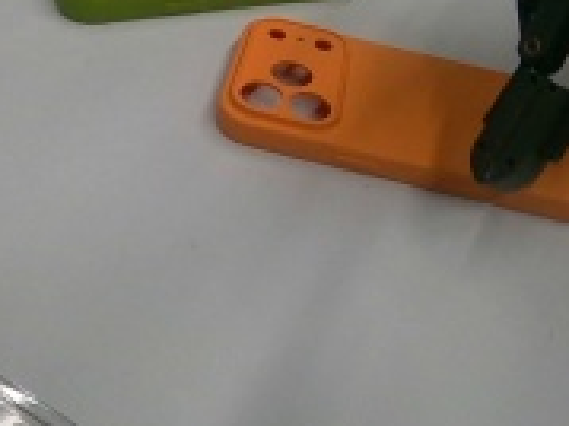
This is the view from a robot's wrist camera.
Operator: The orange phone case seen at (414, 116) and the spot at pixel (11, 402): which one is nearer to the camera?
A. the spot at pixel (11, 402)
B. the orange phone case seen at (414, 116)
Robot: A
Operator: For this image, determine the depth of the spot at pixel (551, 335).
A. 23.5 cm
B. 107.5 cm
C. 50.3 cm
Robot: A
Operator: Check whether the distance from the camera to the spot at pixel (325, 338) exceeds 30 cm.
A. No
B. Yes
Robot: A
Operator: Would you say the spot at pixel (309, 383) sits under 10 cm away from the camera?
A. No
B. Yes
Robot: A
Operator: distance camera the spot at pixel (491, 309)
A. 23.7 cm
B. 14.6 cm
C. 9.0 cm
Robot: A
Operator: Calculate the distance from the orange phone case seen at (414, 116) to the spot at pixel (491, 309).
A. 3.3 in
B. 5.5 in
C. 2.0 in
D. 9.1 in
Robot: A
